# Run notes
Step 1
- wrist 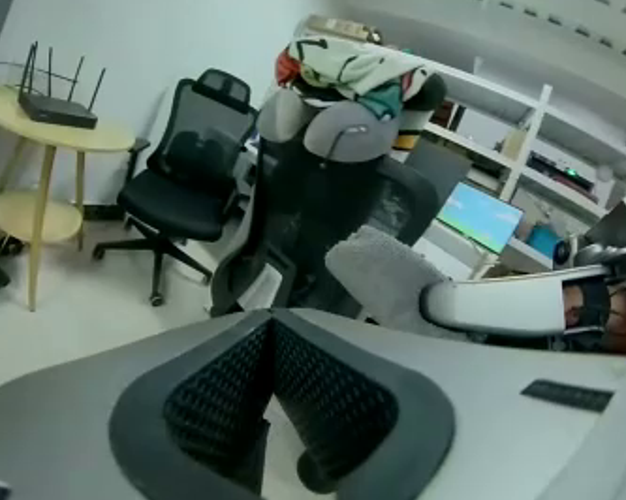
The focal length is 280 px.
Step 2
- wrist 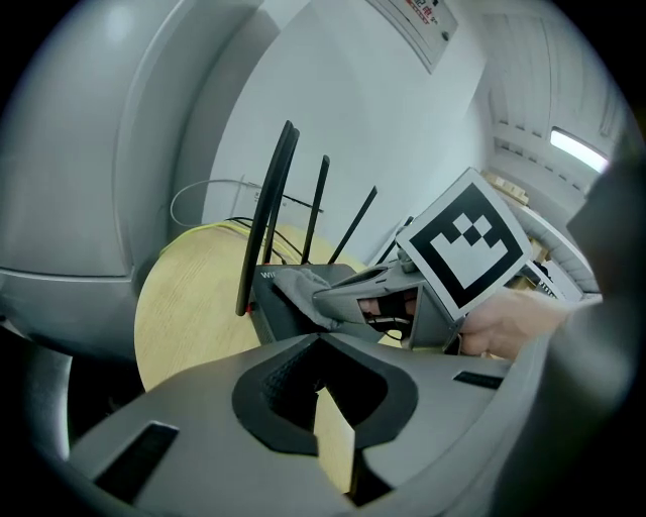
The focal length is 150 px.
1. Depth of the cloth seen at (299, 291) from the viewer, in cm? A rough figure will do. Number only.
19
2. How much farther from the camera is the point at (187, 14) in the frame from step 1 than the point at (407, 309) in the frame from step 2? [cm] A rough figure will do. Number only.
100
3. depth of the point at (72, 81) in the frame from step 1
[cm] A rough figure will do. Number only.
86
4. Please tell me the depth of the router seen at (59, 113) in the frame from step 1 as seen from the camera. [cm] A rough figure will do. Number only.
62
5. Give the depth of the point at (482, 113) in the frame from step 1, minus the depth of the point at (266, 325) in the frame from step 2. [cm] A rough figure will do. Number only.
206
